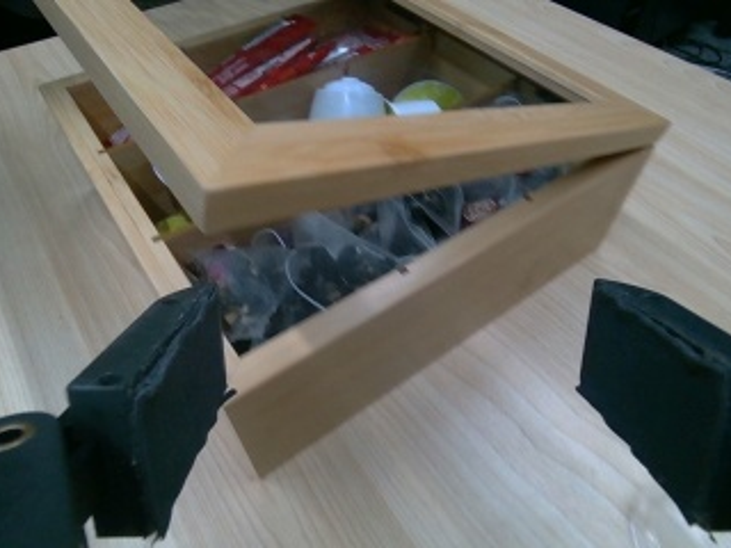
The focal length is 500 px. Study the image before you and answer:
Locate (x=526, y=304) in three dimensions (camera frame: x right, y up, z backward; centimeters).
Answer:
(8.7, -1.7, -27.0)

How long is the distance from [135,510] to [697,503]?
2.98 inches

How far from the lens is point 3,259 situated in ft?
0.934

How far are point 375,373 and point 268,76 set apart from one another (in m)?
0.184

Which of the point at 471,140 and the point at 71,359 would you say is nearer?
the point at 471,140

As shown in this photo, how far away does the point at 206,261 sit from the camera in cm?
20.4

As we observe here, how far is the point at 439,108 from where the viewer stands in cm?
28.2

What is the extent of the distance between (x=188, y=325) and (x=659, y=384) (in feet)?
0.241

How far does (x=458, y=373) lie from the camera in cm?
24.3

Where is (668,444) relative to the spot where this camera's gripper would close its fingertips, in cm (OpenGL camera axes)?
(3.7, -1.9, 3.9)

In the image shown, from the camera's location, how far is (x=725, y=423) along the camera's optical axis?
0.064 meters

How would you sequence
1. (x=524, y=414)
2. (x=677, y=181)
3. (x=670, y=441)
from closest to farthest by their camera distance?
1. (x=670, y=441)
2. (x=524, y=414)
3. (x=677, y=181)

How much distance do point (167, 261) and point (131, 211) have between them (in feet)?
0.116

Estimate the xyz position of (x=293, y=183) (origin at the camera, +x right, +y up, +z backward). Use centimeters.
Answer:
(-1.8, 2.2, -12.2)

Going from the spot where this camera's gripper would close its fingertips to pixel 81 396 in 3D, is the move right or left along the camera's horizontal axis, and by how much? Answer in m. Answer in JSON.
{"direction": "left", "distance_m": 0.043}

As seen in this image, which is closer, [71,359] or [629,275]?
[71,359]

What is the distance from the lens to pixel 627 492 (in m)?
0.210

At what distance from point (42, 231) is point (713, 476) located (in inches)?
13.41

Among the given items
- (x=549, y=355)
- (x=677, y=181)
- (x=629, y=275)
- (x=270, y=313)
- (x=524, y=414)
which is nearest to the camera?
(x=270, y=313)

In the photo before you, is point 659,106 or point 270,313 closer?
point 270,313

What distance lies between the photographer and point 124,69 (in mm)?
152

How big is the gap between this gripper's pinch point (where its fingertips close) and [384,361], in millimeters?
101

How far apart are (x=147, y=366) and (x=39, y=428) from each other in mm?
14

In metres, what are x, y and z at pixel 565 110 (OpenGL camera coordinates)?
(0.083, 0.068, -0.207)

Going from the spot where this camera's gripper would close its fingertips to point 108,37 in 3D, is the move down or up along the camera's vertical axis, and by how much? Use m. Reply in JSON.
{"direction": "up", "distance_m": 0.088}

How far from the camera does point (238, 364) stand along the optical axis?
0.161 metres

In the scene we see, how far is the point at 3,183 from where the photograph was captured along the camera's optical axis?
0.326m
